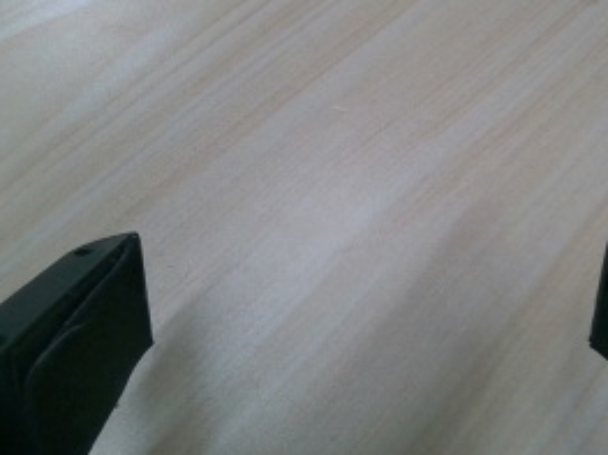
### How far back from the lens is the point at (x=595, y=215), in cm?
13.3 cm

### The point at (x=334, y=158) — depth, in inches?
5.3 in

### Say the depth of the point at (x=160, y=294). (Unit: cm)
11.9 cm

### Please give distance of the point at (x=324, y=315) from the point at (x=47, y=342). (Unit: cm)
6.6 cm

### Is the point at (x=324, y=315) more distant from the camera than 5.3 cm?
yes

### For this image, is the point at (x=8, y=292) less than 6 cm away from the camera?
no

